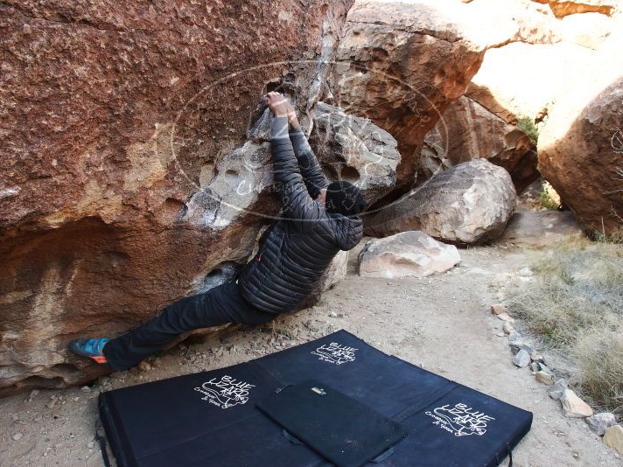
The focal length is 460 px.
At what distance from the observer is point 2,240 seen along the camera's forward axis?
1819mm

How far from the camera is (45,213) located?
1.83m

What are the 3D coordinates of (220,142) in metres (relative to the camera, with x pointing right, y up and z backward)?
(-0.49, 0.48, -2.45)

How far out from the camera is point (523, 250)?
542cm

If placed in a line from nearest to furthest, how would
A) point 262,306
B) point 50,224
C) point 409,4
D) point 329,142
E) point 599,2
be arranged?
point 50,224 < point 262,306 < point 329,142 < point 409,4 < point 599,2

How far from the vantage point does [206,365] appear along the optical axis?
9.49 feet

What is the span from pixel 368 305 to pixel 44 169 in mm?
2645

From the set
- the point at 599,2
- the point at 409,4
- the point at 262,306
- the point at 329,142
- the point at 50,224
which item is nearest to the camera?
the point at 50,224

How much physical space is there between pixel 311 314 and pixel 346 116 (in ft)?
5.86

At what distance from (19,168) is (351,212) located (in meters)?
1.55

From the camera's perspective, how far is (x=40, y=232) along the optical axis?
1904 mm

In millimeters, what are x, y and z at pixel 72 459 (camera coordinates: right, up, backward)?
(-1097, -1037, -2103)

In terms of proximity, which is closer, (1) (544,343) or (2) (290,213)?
(2) (290,213)

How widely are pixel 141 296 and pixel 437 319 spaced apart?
86.7 inches

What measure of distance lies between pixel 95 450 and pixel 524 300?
3.04 meters

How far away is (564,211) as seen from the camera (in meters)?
6.01

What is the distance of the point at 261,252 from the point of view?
2.66 metres

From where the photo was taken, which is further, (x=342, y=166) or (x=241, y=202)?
(x=342, y=166)

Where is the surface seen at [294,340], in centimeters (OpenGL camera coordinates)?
(-12, -75, -323)

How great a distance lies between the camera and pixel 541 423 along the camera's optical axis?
2.38 metres

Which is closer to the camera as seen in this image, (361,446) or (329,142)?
(361,446)

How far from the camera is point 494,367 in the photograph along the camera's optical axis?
292cm

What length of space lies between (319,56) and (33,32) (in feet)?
5.24
